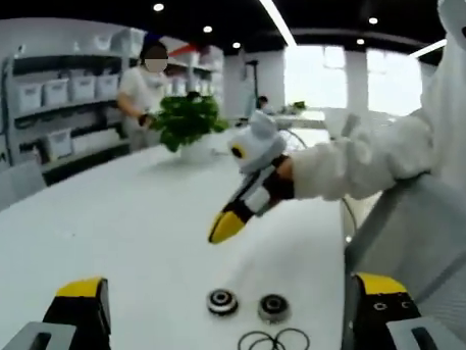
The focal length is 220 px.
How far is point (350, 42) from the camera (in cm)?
387.2
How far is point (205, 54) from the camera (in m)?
3.946
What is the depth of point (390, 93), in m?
3.826
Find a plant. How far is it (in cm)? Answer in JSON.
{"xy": [185, 119], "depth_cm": 85.7}
